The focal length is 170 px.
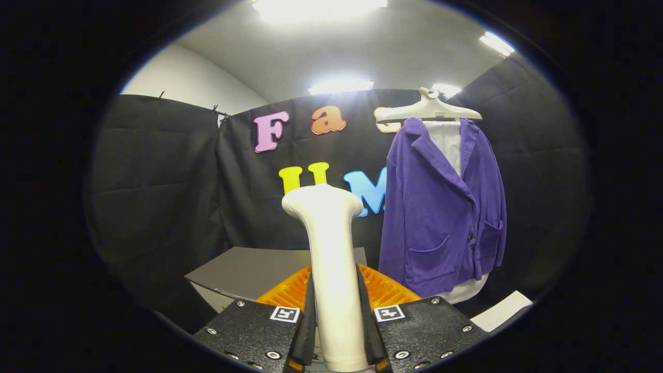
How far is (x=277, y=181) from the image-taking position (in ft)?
3.334

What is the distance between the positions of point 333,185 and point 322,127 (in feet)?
1.472

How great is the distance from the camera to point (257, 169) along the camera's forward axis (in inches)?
39.11

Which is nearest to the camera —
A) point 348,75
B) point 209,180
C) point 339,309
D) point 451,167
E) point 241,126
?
point 339,309

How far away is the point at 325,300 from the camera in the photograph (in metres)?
0.089

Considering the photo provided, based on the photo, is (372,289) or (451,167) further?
(451,167)

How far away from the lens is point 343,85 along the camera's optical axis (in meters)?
2.650

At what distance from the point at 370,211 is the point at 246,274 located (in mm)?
790

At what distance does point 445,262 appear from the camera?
36.2 cm

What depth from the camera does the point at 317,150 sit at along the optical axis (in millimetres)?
1045

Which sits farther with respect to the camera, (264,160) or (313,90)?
(313,90)

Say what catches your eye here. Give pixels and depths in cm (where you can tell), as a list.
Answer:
- purple jacket (441, 217): 37.7 cm
- grey table (248, 272): 37.9 cm
- pale hanger (429, 110)
- white steamer (331, 269): 11.1 cm

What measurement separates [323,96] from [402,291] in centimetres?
130.4

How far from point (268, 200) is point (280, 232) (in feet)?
0.800

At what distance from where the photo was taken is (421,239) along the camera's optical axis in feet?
1.273

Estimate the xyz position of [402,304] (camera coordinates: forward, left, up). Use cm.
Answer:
(6.2, -3.3, -6.4)

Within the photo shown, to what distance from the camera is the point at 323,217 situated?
153 millimetres

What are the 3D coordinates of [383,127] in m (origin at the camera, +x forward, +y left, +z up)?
(0.997, -0.305, 0.489)
